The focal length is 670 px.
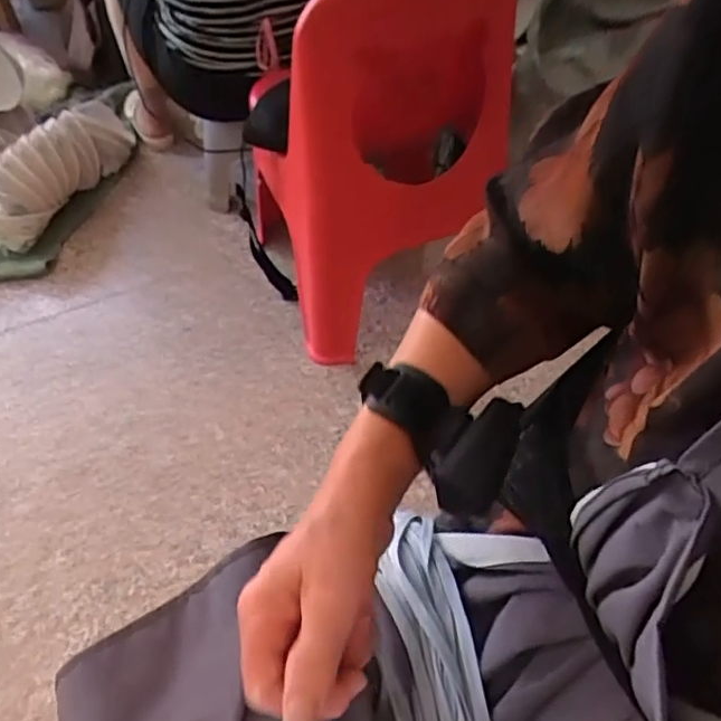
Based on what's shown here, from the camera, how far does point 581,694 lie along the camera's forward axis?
354 millimetres

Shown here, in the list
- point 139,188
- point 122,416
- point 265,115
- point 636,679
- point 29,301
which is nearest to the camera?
point 636,679

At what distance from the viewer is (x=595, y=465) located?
329 millimetres

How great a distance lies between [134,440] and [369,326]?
444mm

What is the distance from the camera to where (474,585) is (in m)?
0.42

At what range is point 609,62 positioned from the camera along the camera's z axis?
121.4 cm

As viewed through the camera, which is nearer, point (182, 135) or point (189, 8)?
point (189, 8)

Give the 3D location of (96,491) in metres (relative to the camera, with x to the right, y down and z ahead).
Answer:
(-0.398, 0.197, 0.983)

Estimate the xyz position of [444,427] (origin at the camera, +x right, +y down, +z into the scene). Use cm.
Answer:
(4.8, 3.9, 38.8)

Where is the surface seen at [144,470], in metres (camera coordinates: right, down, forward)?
(-0.329, 0.167, 1.000)

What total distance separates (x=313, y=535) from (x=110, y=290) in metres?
1.05

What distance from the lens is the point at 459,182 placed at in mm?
1022

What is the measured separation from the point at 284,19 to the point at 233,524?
881 mm

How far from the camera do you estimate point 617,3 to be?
3.980 feet

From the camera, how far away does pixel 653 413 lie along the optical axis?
0.29m

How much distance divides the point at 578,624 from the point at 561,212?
0.722 ft

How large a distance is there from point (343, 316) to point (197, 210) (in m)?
0.52

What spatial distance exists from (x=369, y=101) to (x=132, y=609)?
760 millimetres

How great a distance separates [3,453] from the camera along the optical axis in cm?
102.6

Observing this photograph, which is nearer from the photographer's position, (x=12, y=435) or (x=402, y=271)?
(x=12, y=435)

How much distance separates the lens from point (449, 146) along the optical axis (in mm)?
1392

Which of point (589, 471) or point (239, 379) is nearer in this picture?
point (589, 471)

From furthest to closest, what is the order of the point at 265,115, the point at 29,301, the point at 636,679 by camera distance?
the point at 29,301, the point at 265,115, the point at 636,679
